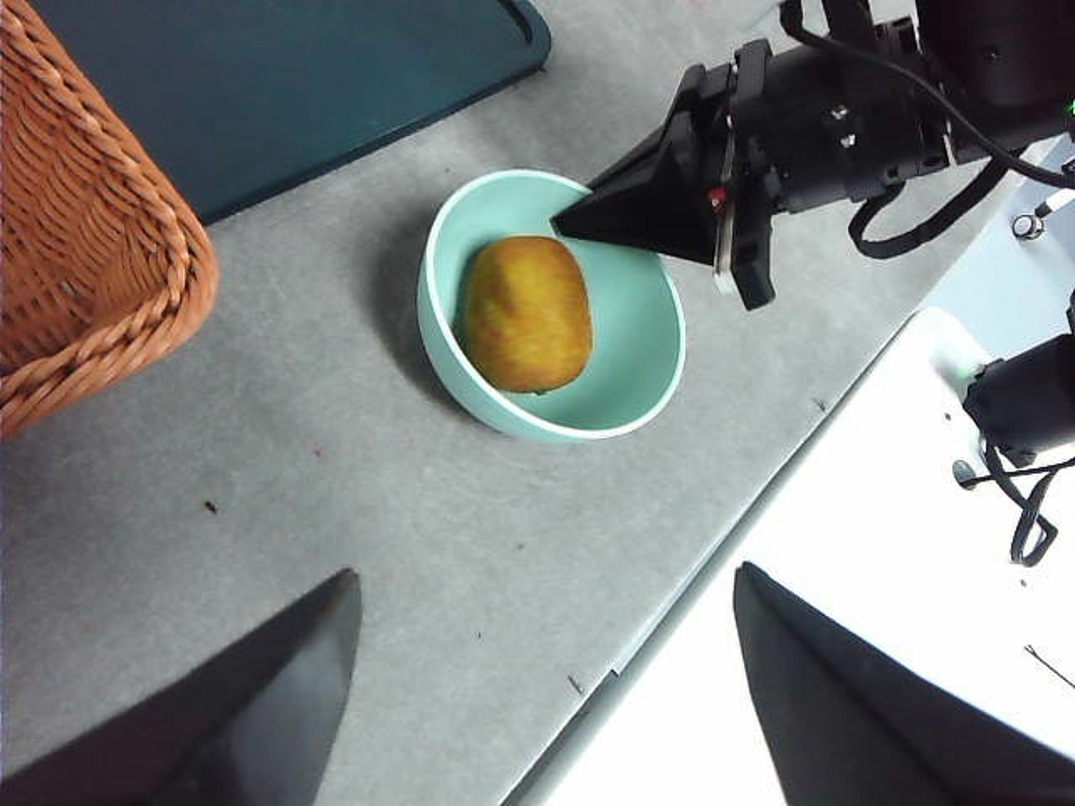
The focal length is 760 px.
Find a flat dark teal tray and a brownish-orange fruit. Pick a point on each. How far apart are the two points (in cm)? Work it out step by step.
Flat dark teal tray: pixel (267, 83), depth ≈ 34.9 cm
Brownish-orange fruit: pixel (528, 316), depth ≈ 31.5 cm
Offset in the image plane ≈ 16.3 cm
Depth offset = 34.9 - 31.5 = 3.4 cm
Distance = √(offset in the image plane² + depth offset²) = √(16.3² + 3.4²) = 16.7 cm
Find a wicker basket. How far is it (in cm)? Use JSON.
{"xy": [83, 237], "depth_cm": 26.5}
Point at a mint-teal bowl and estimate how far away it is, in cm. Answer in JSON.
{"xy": [647, 360], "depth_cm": 33.5}
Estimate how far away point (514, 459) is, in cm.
34.0
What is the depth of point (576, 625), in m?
0.325
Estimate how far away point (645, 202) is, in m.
0.324
